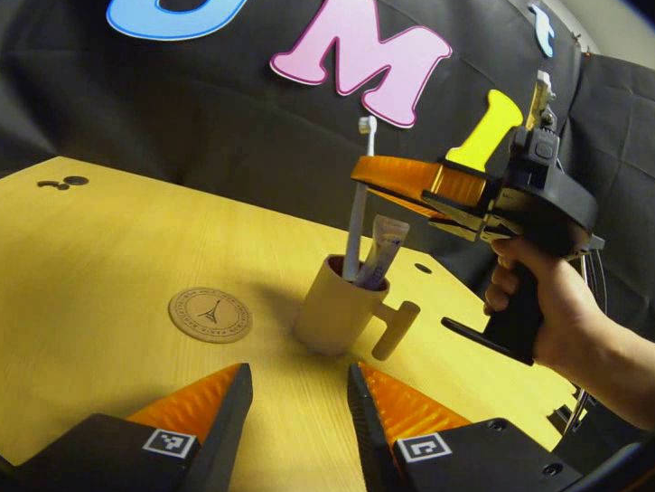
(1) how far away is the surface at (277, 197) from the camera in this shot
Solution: approximately 64.7 cm
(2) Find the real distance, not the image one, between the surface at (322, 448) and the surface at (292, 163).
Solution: approximately 58.0 cm
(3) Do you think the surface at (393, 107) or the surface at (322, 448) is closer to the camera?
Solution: the surface at (322, 448)
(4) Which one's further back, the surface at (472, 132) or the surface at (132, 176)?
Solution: the surface at (472, 132)
